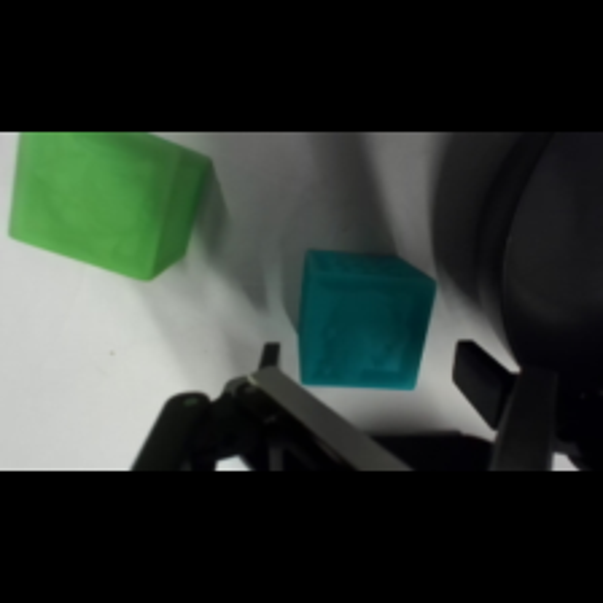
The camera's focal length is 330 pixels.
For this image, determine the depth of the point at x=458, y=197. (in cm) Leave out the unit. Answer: 17.9
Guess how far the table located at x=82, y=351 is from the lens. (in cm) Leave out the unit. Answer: 20.0
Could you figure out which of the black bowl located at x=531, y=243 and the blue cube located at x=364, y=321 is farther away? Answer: black bowl
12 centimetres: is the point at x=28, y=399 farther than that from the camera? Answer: Yes
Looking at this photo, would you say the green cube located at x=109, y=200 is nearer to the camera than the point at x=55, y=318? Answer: Yes
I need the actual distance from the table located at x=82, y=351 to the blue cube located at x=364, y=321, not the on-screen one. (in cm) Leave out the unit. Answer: 17.3
